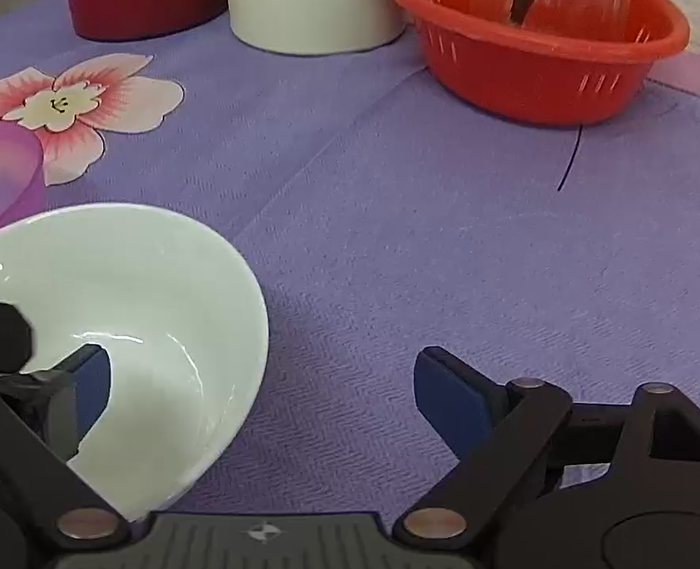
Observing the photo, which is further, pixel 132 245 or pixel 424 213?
pixel 424 213

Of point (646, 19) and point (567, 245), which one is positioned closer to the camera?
point (567, 245)

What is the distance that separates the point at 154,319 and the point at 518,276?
0.467ft

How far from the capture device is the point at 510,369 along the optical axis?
205 mm

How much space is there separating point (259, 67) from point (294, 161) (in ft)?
0.357

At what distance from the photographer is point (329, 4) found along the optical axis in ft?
1.139

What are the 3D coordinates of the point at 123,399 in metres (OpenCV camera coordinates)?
(-0.073, 0.039, 0.182)

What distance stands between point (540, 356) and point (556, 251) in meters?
0.058

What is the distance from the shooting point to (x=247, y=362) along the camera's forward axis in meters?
0.146

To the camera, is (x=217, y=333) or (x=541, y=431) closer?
(x=541, y=431)

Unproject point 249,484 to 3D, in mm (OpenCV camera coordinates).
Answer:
(-29, 62, 175)

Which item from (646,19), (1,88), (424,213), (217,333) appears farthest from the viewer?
(1,88)

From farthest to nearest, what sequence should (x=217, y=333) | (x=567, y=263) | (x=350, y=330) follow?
(x=567, y=263) > (x=350, y=330) > (x=217, y=333)

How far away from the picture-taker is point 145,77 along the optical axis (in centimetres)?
34.4

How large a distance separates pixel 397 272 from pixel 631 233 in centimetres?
11.5

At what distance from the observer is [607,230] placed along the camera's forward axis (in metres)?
0.255

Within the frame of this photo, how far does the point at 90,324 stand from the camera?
190 mm

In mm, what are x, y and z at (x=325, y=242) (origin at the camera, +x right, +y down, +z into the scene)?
(-10, -17, 248)

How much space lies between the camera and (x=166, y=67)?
35.4cm

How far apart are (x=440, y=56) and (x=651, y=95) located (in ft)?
0.509

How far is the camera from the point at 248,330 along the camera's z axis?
0.503ft

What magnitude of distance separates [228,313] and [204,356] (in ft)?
0.073

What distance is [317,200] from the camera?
0.267 meters
